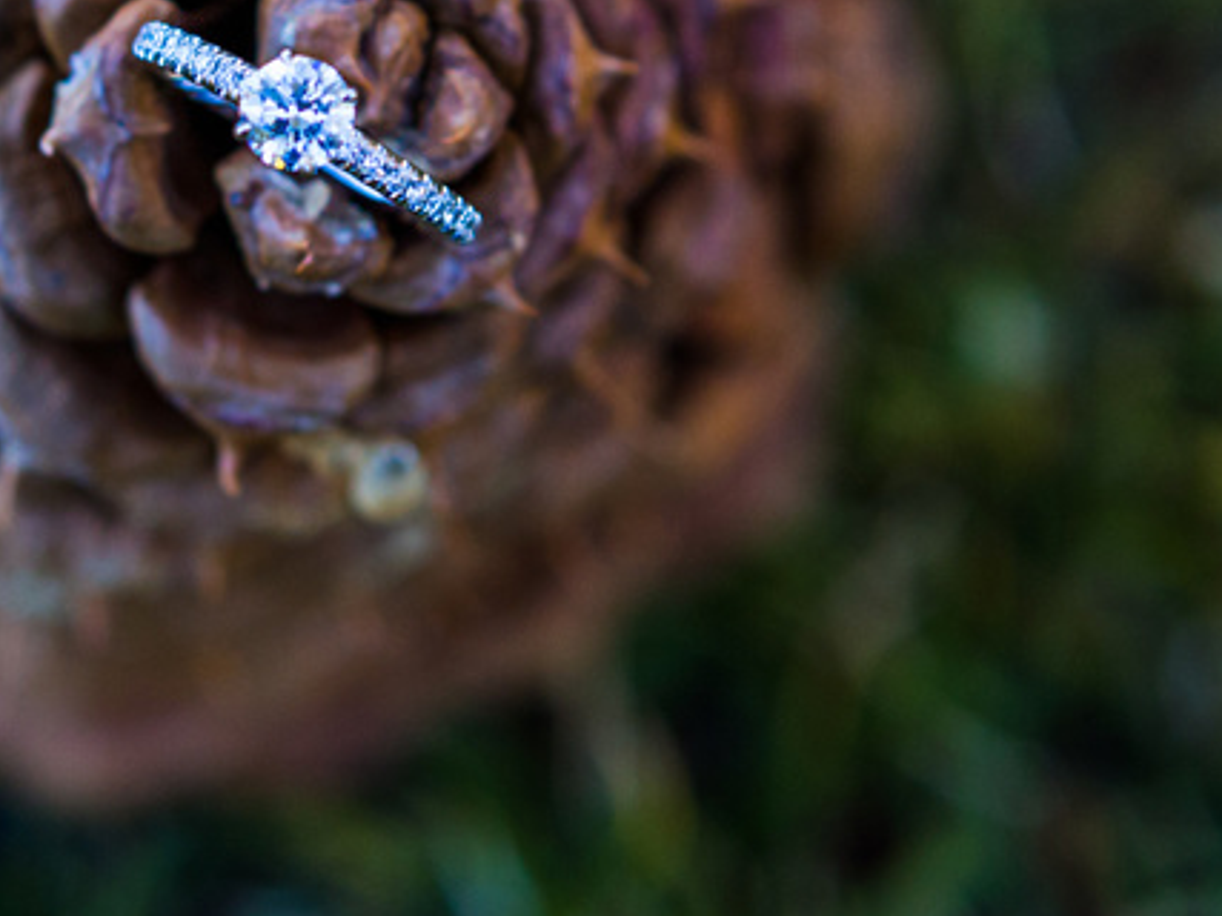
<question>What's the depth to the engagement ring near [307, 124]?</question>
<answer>0.155 m or so.</answer>
